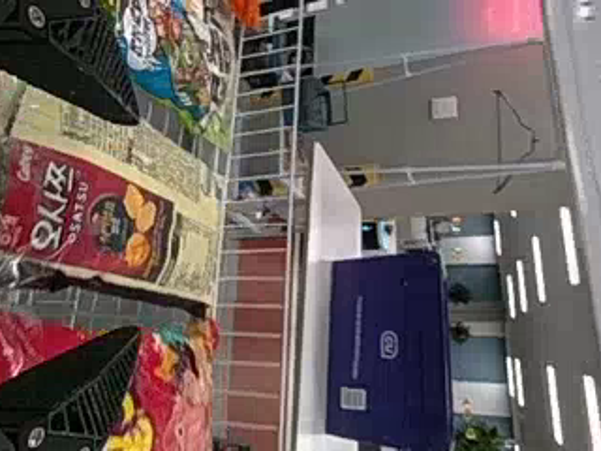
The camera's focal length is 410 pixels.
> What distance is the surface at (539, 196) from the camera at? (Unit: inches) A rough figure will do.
91in
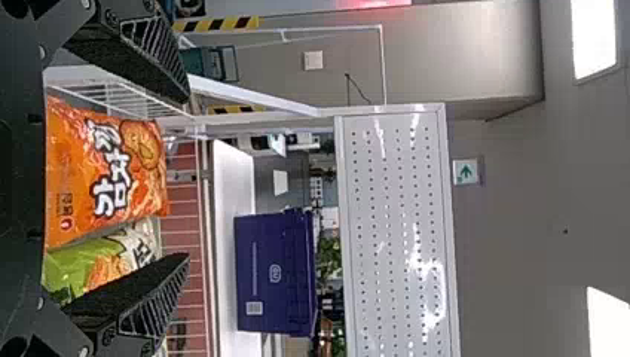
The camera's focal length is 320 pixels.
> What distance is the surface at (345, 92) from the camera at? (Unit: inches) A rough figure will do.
87in
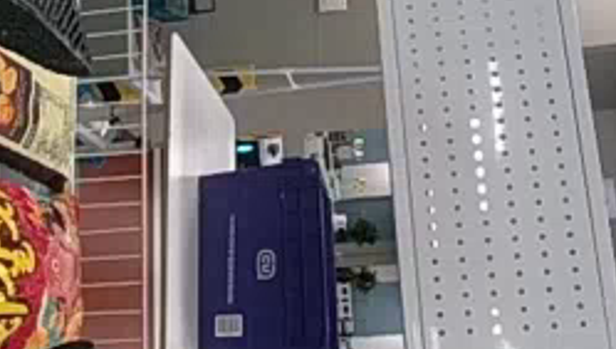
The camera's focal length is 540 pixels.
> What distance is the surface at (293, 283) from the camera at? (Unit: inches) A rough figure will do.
51in
